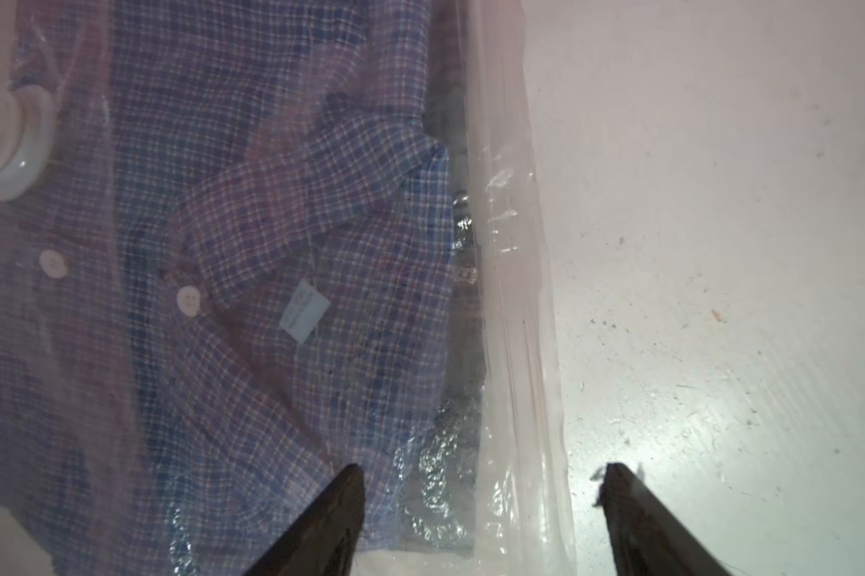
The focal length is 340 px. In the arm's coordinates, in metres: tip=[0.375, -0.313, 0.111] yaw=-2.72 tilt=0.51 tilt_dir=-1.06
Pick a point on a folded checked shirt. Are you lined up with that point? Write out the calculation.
Folded checked shirt: at (286, 206)
Going straight down, the gripper lands at: (489, 399)
Error right in the picture ~ -0.088 m
Error up in the picture ~ 0.089 m
Picture right, in the arm's axes = (cos(yaw), sin(yaw)) = (cos(-2.72), sin(-2.72)) = (-0.912, -0.409)
Picture up, in the arm's axes = (-sin(yaw), cos(yaw)) = (0.409, -0.912)
Move = error right * picture right + error up * picture up = -0.088 * (-0.912, -0.409) + 0.089 * (0.409, -0.912) = (0.117, -0.045) m
New position = tip + move = (0.375, -0.313) + (0.117, -0.045) = (0.492, -0.358) m
Distance to move = sqrt(0.117**2 + (-0.045)**2) = 0.125 m
Lined up (within 0.02 m)? 0.125 >= 0.02, so no
